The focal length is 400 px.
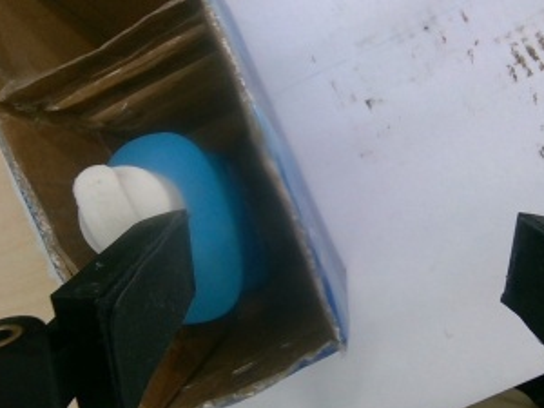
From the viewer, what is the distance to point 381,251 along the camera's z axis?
314 mm

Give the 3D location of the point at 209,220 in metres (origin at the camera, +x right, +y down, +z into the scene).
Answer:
(-0.024, 0.006, 0.159)

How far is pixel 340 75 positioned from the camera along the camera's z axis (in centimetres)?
31.7

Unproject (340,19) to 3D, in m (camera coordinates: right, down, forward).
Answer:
(0.056, -0.151, 0.317)

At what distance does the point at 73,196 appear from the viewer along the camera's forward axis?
0.644 feet

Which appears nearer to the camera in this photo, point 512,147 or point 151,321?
point 151,321

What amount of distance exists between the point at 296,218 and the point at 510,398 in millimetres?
461

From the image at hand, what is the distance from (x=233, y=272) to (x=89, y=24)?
22.8 centimetres

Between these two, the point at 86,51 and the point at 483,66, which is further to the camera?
the point at 483,66

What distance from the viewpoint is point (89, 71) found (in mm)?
189

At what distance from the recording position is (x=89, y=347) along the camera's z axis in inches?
2.60

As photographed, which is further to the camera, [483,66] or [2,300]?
[2,300]

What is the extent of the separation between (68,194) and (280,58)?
0.202 metres

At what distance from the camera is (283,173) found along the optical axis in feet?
0.542

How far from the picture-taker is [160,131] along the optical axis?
28.7 centimetres

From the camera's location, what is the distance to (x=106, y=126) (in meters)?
0.244

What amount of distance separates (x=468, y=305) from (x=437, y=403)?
0.277ft
